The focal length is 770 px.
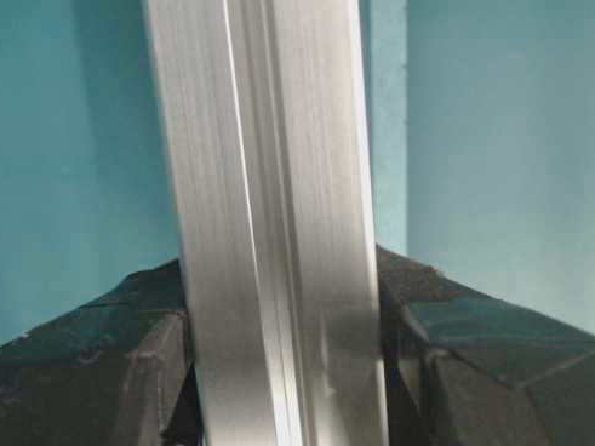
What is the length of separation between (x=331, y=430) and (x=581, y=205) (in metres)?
0.188

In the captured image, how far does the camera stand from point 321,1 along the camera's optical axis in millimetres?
108

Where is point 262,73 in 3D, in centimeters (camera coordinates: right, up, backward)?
(-0.5, 2.1, -11.1)

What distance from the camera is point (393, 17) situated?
0.860 feet

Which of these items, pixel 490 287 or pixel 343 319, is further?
pixel 490 287

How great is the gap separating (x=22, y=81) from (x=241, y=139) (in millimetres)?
185

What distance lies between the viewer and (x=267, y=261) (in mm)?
117

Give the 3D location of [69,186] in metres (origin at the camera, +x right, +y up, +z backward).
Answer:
(-0.083, 0.013, -0.281)

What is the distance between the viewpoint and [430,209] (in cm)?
28.0

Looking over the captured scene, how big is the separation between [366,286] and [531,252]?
183 millimetres

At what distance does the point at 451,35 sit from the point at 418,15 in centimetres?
1.3

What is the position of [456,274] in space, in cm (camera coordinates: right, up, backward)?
(5.9, -1.9, -28.6)

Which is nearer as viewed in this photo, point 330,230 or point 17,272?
point 330,230

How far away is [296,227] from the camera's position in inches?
4.50

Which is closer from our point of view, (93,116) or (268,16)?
(268,16)

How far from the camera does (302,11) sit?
0.355 feet

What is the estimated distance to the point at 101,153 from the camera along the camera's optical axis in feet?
0.908

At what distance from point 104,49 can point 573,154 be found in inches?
6.63

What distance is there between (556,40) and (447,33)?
0.037 meters

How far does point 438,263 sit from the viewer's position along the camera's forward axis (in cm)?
28.5

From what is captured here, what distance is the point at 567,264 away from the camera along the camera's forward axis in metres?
0.284
